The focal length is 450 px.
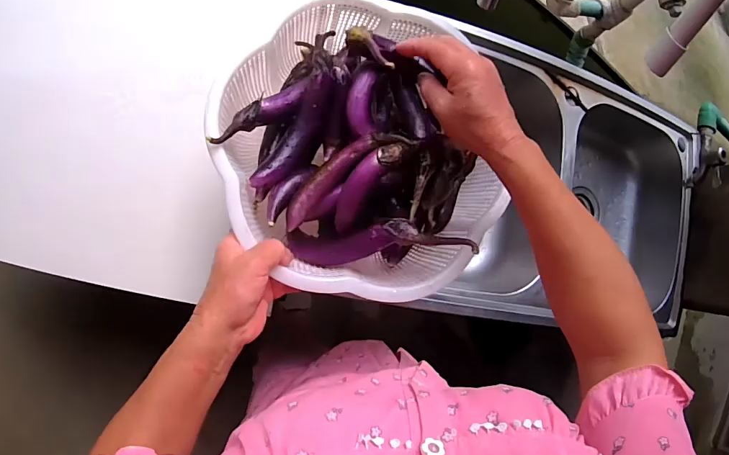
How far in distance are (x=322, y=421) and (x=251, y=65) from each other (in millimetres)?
312

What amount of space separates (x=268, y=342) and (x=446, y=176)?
0.702 m

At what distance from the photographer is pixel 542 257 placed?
340 mm

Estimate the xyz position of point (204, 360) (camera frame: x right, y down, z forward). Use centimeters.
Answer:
(-12.1, 10.5, 31.8)

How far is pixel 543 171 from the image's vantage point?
32.4cm

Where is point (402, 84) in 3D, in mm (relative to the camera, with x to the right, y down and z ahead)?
(39, -136, 411)

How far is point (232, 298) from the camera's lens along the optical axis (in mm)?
321

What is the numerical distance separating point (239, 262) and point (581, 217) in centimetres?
26.8

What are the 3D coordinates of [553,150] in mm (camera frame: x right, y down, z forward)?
(310, -120, 669)

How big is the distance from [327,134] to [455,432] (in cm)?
28.8

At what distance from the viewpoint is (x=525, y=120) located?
66.6cm

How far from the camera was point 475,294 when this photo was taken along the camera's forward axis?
638 mm

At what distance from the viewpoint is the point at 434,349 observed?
1.116m

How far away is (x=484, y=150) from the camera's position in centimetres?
33.7

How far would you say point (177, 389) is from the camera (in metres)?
0.306

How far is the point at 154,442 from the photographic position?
29.2 centimetres
